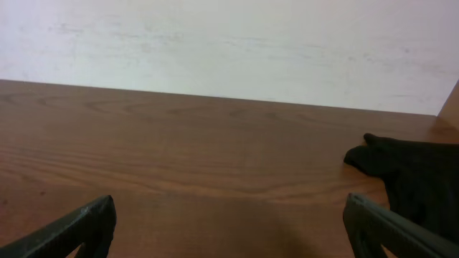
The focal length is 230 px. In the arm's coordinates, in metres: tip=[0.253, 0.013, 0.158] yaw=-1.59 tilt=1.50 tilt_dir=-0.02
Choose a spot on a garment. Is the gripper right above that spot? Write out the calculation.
Garment: pixel (414, 165)
Where the gripper would land: below the image
Offset right in the image ≈ 0.313 m
Offset up in the image ≈ 0.236 m
Image right, in the arm's axes = (cos(yaw), sin(yaw)) = (cos(-1.59), sin(-1.59)) = (-0.019, -1.000)
Image up, in the arm's axes = (-sin(yaw), cos(yaw)) = (1.000, -0.019)
Move = offset right * image right + offset up * image up = 0.313 * (-0.019, -1.000) + 0.236 * (1.000, -0.019) = (0.230, -0.317) m
New position = tip + move = (0.253, 0.013) + (0.230, -0.317) = (0.483, -0.304) m
Length of the move = sqrt(0.230^2 + (-0.317)^2) = 0.392 m
Lined up (within 0.02 m)? 0.392 >= 0.02, so no
